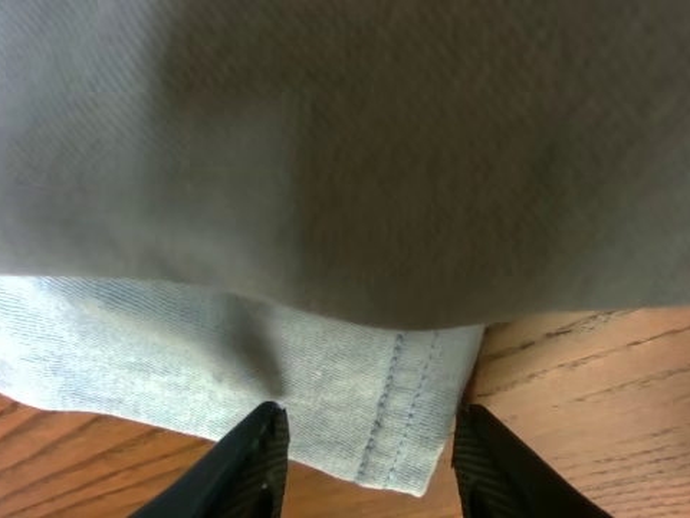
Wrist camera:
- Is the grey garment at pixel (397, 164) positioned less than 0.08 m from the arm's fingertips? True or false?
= true
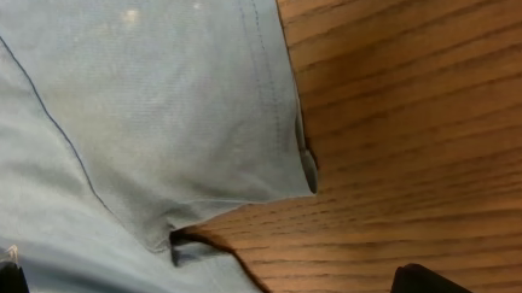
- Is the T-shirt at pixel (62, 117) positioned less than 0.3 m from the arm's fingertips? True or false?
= true
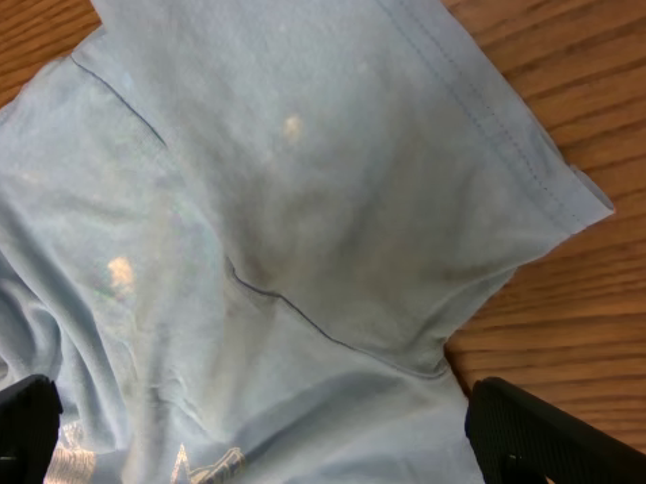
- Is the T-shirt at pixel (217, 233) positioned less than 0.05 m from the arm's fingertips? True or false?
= false
